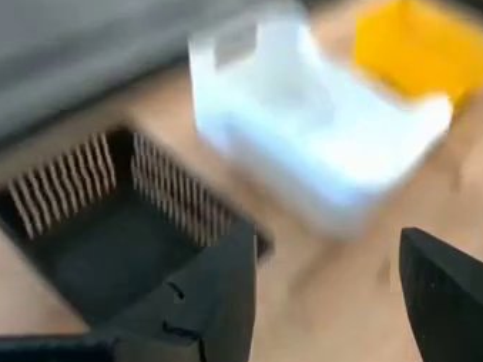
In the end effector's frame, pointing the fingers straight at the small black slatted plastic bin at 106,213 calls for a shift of 14 cm to the left and 8 cm down.
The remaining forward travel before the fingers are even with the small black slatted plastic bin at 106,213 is 19 cm.
